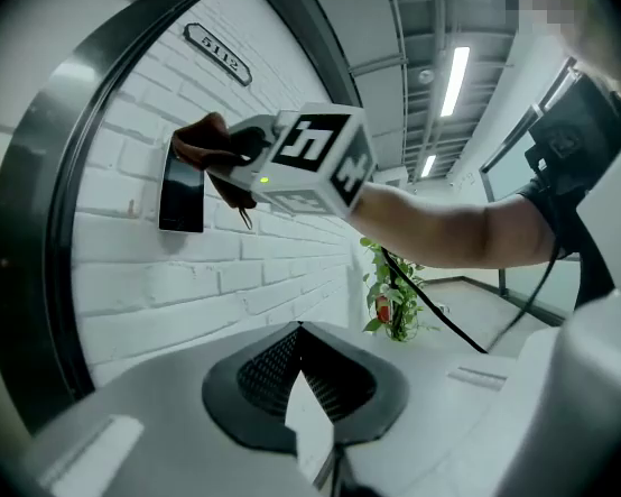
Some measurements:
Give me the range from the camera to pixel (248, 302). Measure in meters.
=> 0.352 meters
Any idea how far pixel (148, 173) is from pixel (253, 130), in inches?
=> 7.1 inches
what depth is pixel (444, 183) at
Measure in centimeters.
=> 406.7 centimeters
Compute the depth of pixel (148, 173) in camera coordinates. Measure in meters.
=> 0.179 meters
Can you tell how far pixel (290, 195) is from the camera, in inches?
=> 4.9 inches
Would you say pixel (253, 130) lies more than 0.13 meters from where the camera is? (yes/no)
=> yes
